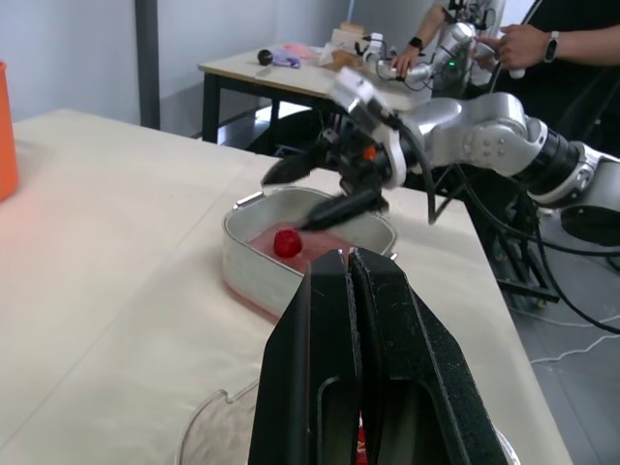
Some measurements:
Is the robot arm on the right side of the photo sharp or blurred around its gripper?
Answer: Blurred around its gripper
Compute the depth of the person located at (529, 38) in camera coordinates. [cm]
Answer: 88.1 centimetres
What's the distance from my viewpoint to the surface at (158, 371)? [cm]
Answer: 29.8 centimetres
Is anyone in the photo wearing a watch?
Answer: Yes, a watch can be seen on a wrist near the top right.
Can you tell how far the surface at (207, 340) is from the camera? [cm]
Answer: 33.2 centimetres
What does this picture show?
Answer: A black gripper in the foreground points over a pale table where another robot arm reaches over a light-coloured container holding a small red object, with people's arms and a second table in the background.
